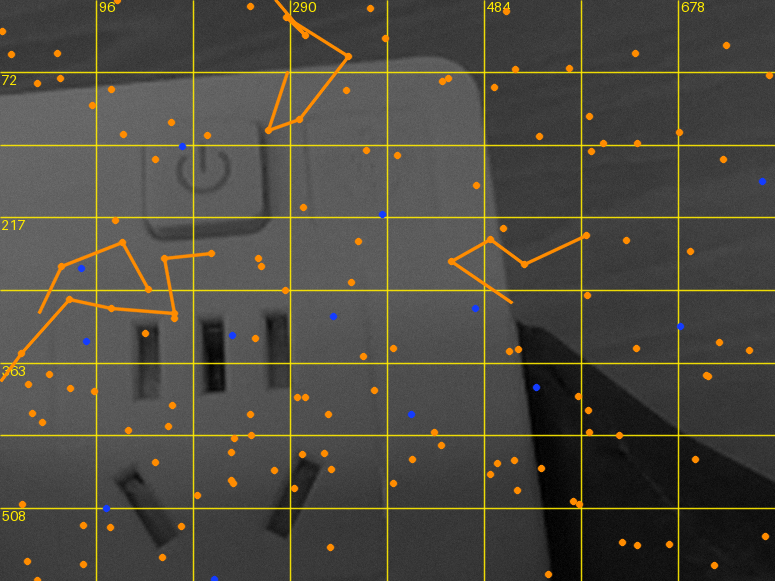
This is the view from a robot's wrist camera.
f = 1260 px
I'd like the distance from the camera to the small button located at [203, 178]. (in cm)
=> Approx. 12.5 cm
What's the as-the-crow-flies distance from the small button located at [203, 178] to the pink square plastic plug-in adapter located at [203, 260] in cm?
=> Approx. 0.8 cm
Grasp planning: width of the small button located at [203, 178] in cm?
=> Approx. 1.2 cm
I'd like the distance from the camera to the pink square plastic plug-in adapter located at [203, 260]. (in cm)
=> Approx. 12.4 cm
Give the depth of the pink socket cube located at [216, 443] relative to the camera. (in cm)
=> Approx. 11.8 cm
